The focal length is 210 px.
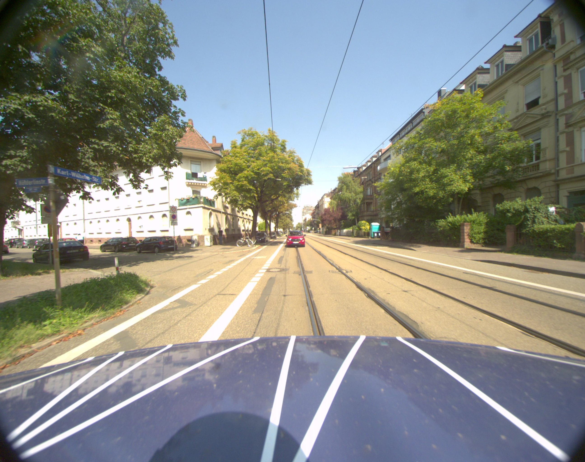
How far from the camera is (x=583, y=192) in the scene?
12122 mm

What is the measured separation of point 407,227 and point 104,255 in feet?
95.1

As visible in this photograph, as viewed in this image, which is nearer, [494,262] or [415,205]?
[494,262]

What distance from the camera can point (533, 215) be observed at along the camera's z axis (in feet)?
32.5

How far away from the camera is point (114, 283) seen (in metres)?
5.85

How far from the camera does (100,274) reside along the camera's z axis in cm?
976

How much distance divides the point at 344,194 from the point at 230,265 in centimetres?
3468

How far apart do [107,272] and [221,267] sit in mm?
5445

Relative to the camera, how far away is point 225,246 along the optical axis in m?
20.9

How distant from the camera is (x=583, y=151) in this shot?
12.3 meters

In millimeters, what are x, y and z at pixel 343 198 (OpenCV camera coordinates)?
(10120, -7082, 41957)

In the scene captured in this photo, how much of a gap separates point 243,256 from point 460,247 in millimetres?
14943

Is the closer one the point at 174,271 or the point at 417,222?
the point at 174,271

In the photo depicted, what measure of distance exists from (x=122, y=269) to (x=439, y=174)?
67.2ft

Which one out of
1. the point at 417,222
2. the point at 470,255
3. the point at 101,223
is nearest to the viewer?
the point at 470,255

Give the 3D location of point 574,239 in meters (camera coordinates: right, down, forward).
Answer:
(11.37, 0.25, 8.33)

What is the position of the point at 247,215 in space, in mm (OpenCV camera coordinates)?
(-8875, -3331, 39658)

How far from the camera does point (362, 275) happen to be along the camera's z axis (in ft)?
25.5

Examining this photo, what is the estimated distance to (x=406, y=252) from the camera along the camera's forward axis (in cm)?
1512

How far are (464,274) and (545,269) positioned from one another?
127 inches

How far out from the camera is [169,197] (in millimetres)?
22000

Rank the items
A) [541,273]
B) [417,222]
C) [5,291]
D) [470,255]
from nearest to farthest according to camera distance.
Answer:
[5,291], [541,273], [470,255], [417,222]

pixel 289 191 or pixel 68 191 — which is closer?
pixel 68 191
